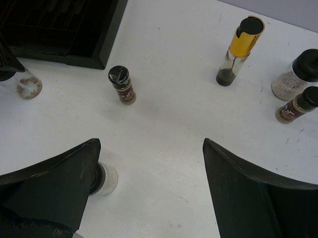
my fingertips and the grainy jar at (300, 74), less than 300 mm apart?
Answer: No
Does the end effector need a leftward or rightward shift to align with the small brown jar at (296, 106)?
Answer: right
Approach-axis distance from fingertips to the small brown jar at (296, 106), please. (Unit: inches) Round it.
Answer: About 7 in.
